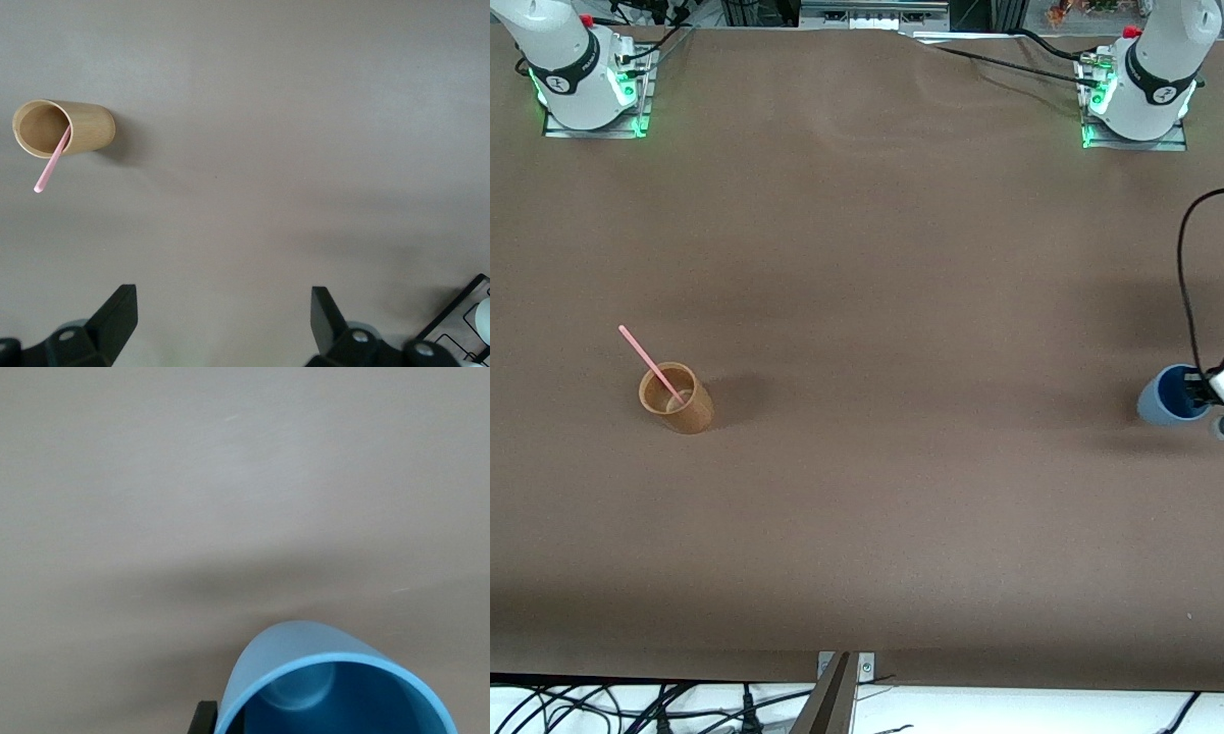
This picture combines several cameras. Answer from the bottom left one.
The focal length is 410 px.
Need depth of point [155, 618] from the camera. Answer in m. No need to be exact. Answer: Approximately 0.31 m.
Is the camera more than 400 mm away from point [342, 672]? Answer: Nope.
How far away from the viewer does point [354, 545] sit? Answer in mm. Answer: Roughly 303 mm.
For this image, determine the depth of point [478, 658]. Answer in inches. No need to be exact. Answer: Estimated at 12 in.
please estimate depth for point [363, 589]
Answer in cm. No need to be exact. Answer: It's 31 cm away.
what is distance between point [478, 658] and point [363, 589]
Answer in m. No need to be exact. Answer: Straight line: 0.11 m.
